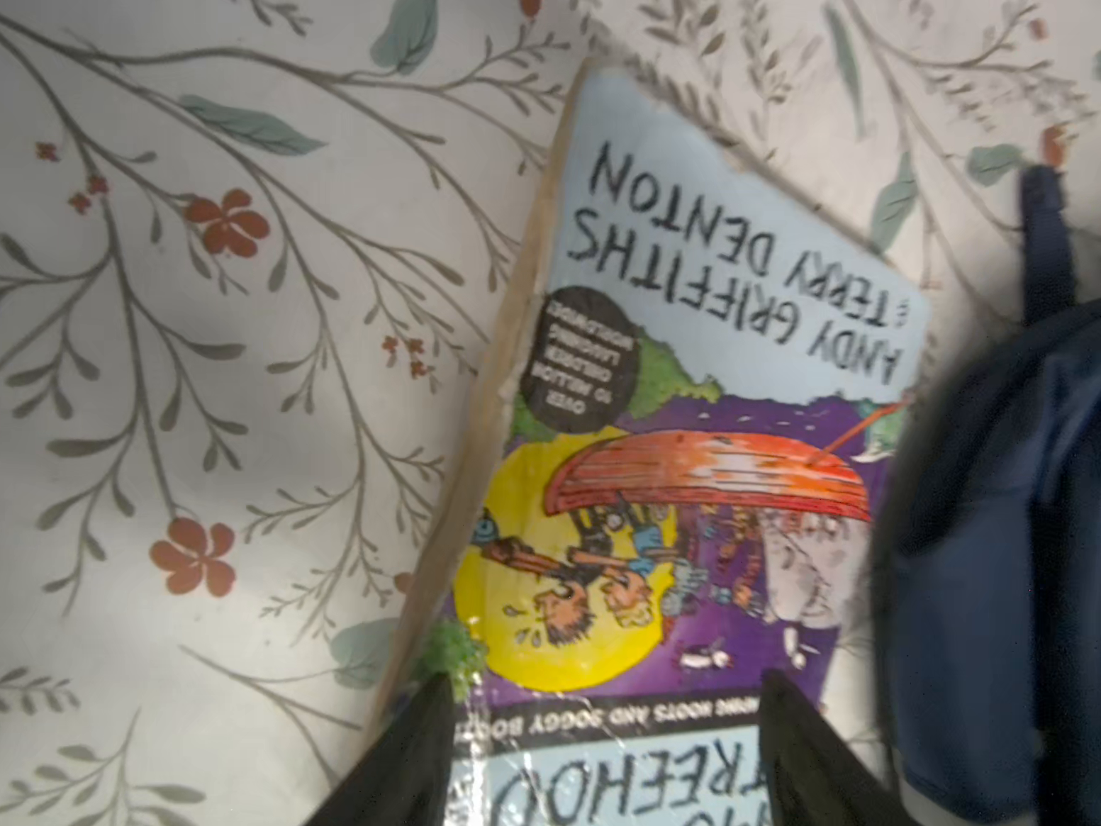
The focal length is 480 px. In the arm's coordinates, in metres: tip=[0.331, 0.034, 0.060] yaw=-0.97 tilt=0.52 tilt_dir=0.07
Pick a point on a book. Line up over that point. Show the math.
Book: at (643, 559)
Where the gripper would land: (570, 643)
Offset right in the image ≈ 0.019 m
Offset up in the image ≈ 0.017 m
Image right, in the arm's axes = (cos(yaw), sin(yaw)) = (cos(-0.97), sin(-0.97)) = (0.565, -0.825)
Image up, in the arm's axes = (-sin(yaw), cos(yaw)) = (0.825, 0.565)
Move = offset right × image right + offset up × image up = 0.019 × (0.565, -0.825) + 0.017 × (0.825, 0.565) = (0.025, -0.006) m
Goal = tip + move = (0.331, 0.034) + (0.025, -0.006) = (0.356, 0.028) m
Length of the move = √(0.025² + (-0.006)²) = 0.026 m
Lined up already (within 0.02 m)? 0.026 ≥ 0.02, so no
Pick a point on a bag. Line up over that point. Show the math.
Bag: at (1087, 648)
Where the gripper would land: (570, 643)
Offset right in the image ≈ 0.158 m
Offset up in the image ≈ -0.015 m
Image right, in the arm's axes = (cos(yaw), sin(yaw)) = (cos(-0.97), sin(-0.97)) = (0.565, -0.825)
Image up, in the arm's axes = (-sin(yaw), cos(yaw)) = (0.825, 0.565)
Move = offset right × image right + offset up × image up = 0.158 × (0.565, -0.825) + (-0.015) × (0.825, 0.565) = (0.077, -0.139) m
Goal = tip + move = (0.331, 0.034) + (0.077, -0.139) = (0.408, -0.105) m
Length of the move = √(0.077² + (-0.139)²) = 0.159 m
Lined up already (within 0.02 m)? 0.159 ≥ 0.02, so no
